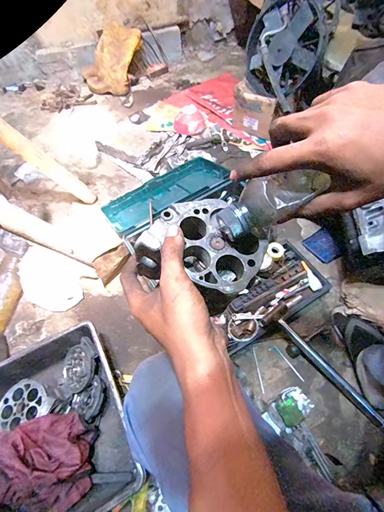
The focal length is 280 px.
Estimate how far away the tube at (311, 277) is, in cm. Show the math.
Edges: (302, 260), (317, 291)
Physical size ≈ 10.4 cm
Apparent size = √((317 − 302)² + (291 − 260)²) = 34 px
Distance = focal length × physical size / apparent size = 280 × 10.4 / 34 = 85.6 cm
